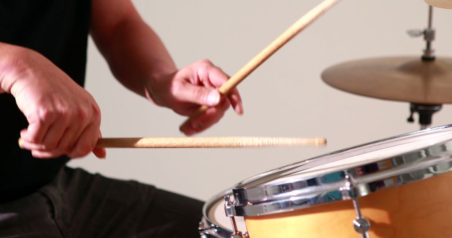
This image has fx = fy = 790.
The camera sees the wooden drumstick at column 204, row 141 at a depth of 97.5cm.
A ruler laid along the wooden drumstick at column 204, row 141 would read about 37.8cm.
